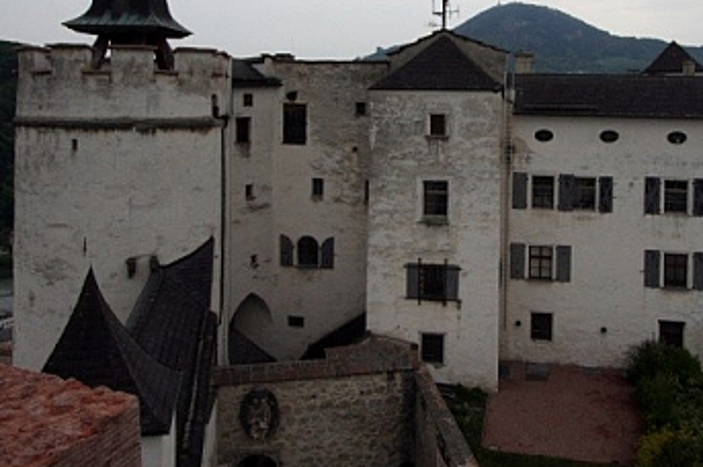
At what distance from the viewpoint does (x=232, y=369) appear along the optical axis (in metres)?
17.4

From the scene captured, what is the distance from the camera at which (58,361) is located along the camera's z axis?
10.4 meters

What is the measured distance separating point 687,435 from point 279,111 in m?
16.2

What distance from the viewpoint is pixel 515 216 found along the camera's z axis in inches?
874

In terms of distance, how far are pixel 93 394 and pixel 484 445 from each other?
14755 millimetres

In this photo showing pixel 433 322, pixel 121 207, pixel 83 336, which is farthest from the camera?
pixel 433 322

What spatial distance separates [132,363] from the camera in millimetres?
10425

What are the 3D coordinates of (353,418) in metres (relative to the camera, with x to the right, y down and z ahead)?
(0.11, 4.42, 17.41)

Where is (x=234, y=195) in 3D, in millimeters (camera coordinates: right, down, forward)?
(-3697, -1265, 23371)

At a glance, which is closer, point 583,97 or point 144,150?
point 144,150

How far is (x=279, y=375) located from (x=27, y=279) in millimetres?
6242

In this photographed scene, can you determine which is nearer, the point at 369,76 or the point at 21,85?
the point at 21,85

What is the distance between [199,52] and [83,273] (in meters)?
6.01

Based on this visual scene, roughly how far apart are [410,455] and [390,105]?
939 centimetres

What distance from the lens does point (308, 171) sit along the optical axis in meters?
24.7

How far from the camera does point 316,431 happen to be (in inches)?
683

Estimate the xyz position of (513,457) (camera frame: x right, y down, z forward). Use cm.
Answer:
(377, 518, 1637)

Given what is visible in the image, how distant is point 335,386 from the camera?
17.3 m

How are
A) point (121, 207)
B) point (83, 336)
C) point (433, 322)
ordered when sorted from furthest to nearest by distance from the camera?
point (433, 322), point (121, 207), point (83, 336)

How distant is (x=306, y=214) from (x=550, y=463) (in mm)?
12273

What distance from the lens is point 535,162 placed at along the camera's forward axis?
2183cm

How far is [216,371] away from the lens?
1734 cm

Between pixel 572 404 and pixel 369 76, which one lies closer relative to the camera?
pixel 572 404
